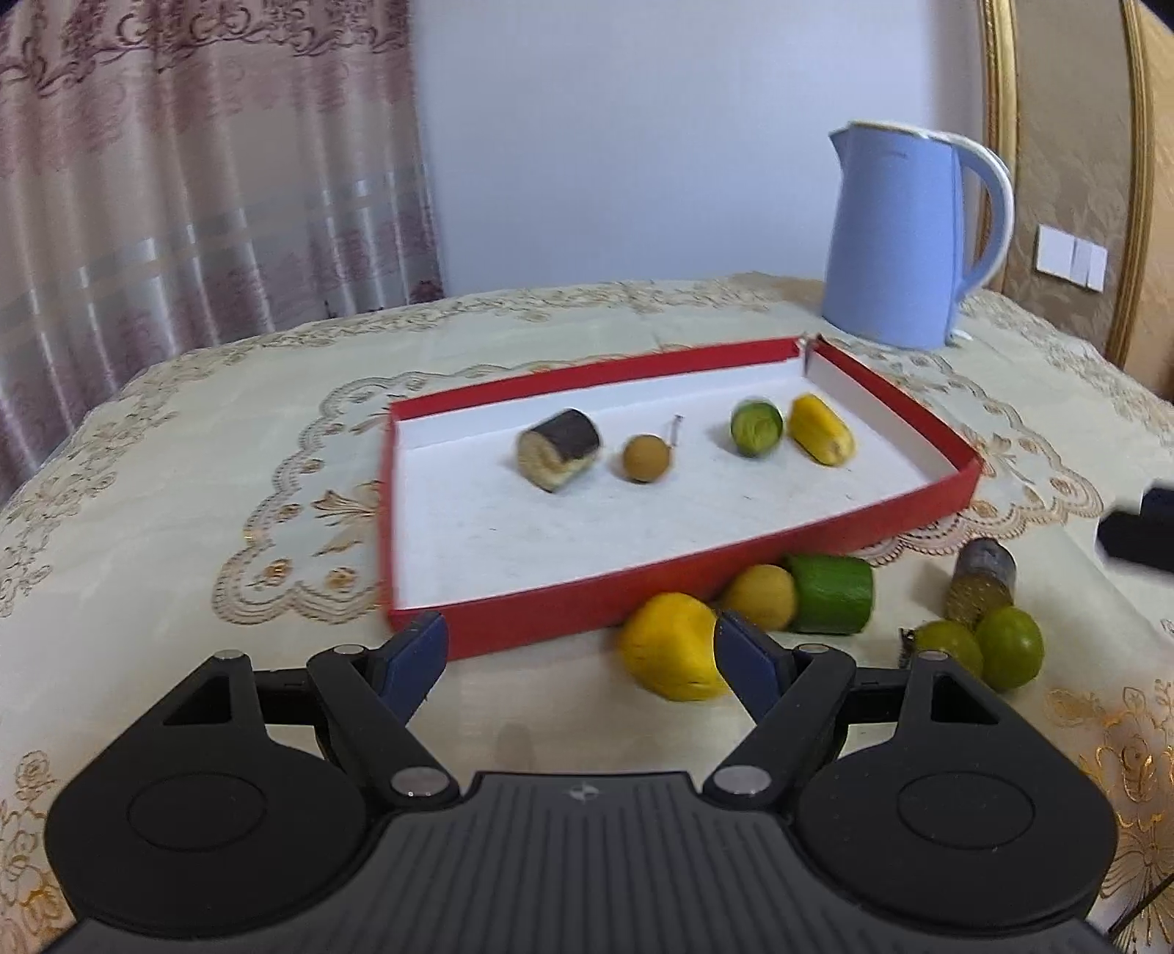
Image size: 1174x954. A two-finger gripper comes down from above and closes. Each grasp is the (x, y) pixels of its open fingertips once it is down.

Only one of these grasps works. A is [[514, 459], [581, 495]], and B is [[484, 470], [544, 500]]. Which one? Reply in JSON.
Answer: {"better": "A", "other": "slips"}

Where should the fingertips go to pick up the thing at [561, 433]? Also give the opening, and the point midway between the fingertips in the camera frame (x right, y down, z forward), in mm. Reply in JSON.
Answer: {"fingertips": [[510, 453], [615, 484]], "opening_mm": 71, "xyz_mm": [-13, -12, 311]}

